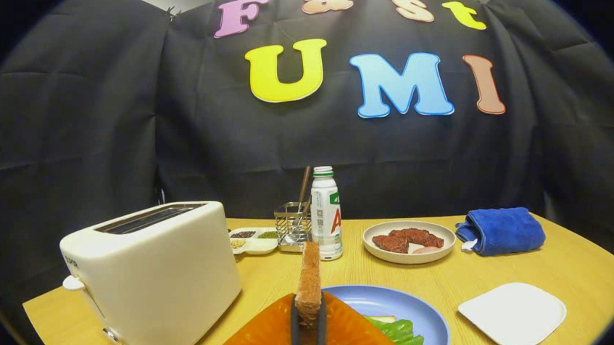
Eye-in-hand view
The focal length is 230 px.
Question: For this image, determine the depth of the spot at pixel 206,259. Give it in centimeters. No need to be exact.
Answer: ~24 cm.

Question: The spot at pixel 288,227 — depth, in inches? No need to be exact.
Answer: ~19 in.

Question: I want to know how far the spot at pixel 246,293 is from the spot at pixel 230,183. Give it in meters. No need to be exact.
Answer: ~0.58 m.

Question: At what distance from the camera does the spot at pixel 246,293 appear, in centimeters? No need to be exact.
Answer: ~30 cm.

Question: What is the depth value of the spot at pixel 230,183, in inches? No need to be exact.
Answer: ~32 in.

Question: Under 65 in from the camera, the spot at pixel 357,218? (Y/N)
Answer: Y.

